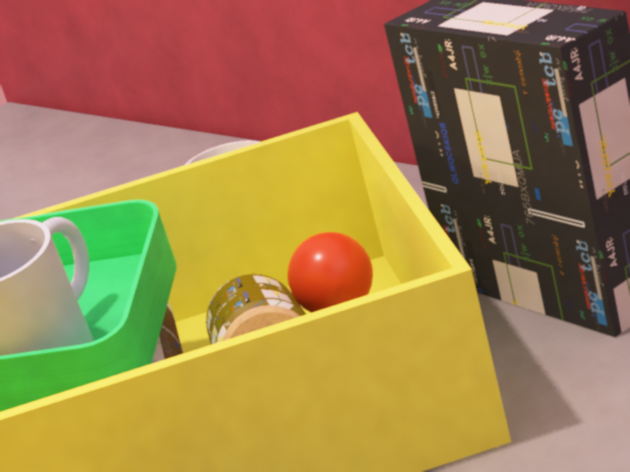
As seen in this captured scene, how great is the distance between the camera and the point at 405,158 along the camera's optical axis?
1.34m

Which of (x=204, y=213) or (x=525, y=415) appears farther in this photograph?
(x=204, y=213)

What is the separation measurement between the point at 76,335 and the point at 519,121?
0.31 metres

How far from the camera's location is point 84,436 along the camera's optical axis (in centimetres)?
85.6

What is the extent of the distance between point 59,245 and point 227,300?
0.15 metres

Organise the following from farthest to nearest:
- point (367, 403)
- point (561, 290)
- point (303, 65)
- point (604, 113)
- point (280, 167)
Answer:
point (303, 65), point (280, 167), point (561, 290), point (604, 113), point (367, 403)

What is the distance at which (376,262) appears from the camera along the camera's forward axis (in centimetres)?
117.0

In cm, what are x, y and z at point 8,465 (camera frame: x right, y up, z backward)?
(-17.3, -13.0, -85.4)

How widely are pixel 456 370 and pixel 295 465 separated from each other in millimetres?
110

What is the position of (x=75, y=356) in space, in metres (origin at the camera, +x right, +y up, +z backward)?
(-0.144, -0.073, -0.913)

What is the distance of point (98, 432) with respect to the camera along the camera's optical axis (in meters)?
0.86

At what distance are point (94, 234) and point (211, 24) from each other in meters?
0.45

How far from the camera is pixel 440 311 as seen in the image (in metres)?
0.87

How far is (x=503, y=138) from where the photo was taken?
0.99 metres

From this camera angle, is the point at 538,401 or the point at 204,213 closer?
the point at 538,401

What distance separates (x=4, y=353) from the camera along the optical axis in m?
0.93

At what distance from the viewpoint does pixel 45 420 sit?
2.781ft
